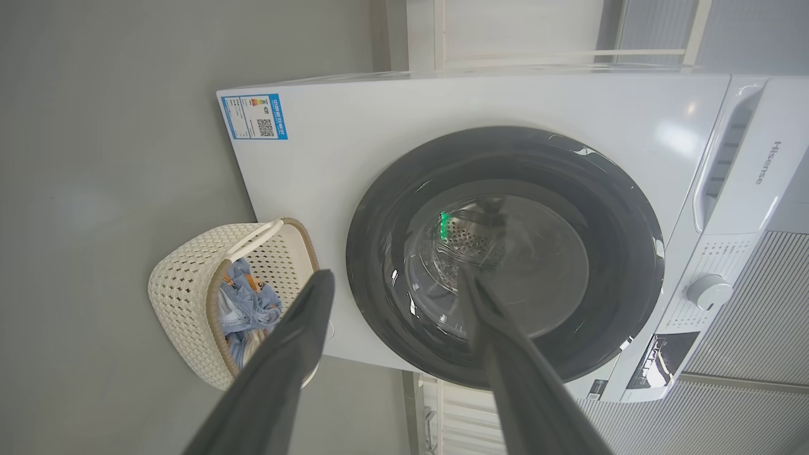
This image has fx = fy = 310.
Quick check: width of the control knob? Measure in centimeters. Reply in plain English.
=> A grasp on the control knob requires a jaw opening of about 5.1 cm.
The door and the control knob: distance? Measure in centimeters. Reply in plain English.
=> The actual distance between the door and the control knob is close to 48.2 cm.
